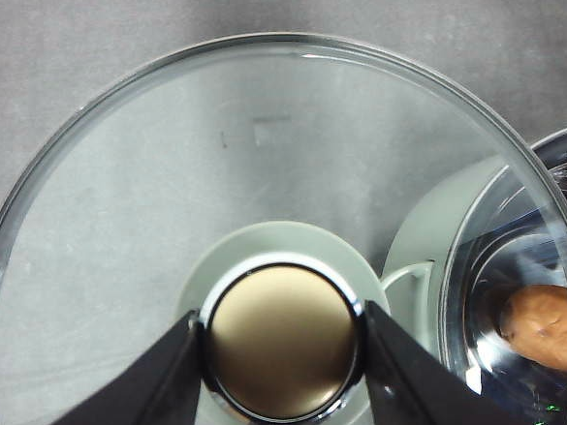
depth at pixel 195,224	37.7 centimetres.
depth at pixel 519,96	39.6 centimetres.
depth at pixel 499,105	39.5 centimetres.
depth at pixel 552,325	27.4 centimetres.
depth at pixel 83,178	38.2 centimetres.
